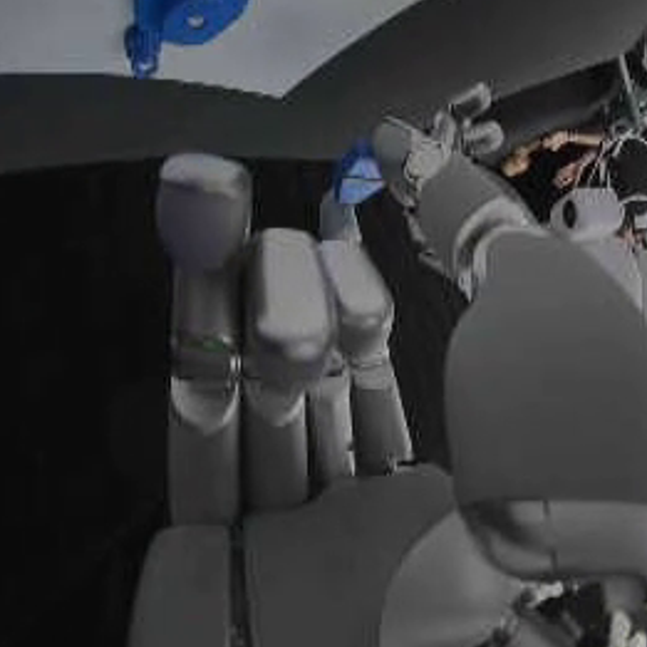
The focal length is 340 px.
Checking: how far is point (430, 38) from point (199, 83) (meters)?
0.220
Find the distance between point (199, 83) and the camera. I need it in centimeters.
24.6
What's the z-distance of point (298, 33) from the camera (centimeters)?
21.7
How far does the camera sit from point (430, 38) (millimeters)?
270
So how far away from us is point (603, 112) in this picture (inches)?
37.2
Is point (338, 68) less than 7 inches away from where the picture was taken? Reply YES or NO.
NO
